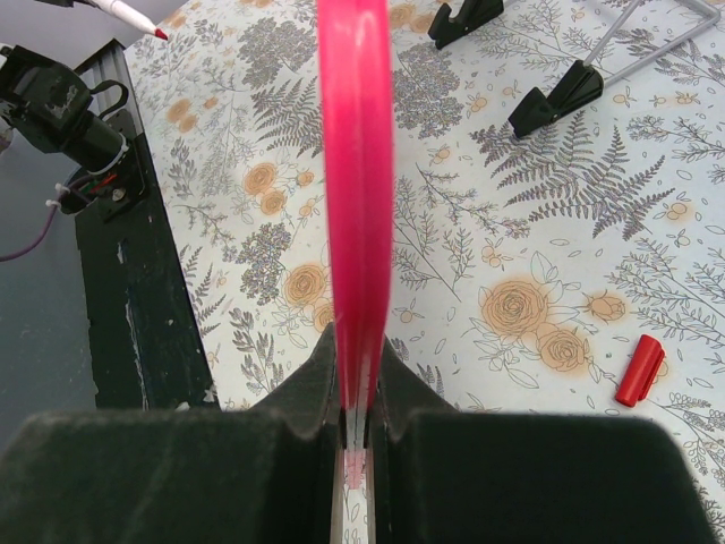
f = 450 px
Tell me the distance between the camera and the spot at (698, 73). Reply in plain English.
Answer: About 12.7 inches from the camera.
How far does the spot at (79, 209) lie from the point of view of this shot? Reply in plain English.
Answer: Approximately 22.5 inches.
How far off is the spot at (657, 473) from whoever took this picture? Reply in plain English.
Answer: The camera is 1.3 inches from the spot at (657, 473).
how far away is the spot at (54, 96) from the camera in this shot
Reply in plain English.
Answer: Roughly 18.7 inches.
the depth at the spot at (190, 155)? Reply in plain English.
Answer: 20.7 inches.
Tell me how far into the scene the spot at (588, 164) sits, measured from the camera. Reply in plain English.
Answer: About 12.8 inches.
